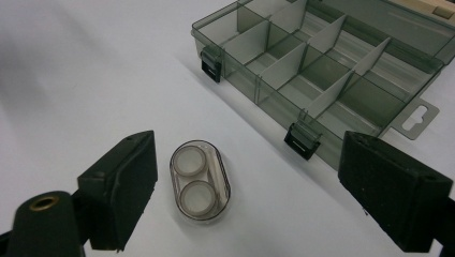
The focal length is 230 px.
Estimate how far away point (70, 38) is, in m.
0.297
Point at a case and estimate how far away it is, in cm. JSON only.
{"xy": [200, 179], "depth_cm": 17.6}
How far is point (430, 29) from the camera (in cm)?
27.5
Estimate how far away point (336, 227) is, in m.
0.170
